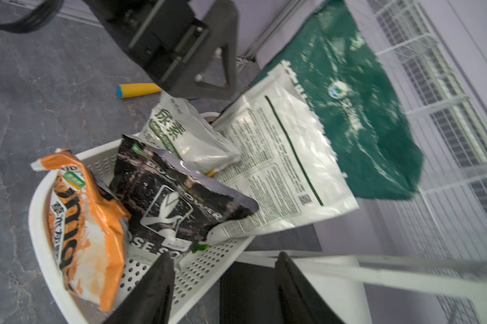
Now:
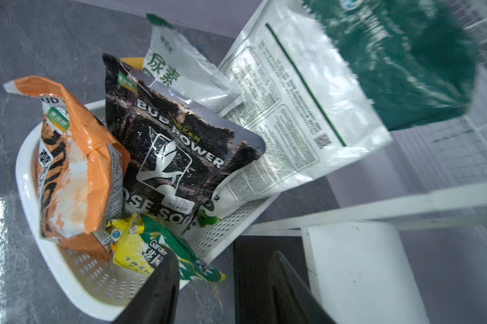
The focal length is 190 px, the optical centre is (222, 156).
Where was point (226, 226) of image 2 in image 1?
[216, 256]
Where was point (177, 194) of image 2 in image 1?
[177, 236]
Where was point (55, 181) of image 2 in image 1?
[75, 239]
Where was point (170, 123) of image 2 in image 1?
[176, 181]
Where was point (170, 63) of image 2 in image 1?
[177, 120]
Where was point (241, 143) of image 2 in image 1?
[239, 205]
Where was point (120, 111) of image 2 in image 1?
[130, 167]
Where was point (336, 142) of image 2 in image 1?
[315, 202]
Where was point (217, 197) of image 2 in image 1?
[211, 233]
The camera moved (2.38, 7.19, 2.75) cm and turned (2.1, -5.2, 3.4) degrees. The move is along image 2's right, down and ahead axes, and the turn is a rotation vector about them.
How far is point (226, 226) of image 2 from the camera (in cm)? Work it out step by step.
Match in image 1: (216, 256)
Lens distortion: small, but non-square pixels can throw off triangulation
Depth by eye ≈ 30.0 cm
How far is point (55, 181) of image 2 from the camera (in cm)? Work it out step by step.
Match in image 1: (75, 239)
Lens distortion: small, but non-square pixels can throw off triangulation
Depth by eye ≈ 16.7 cm
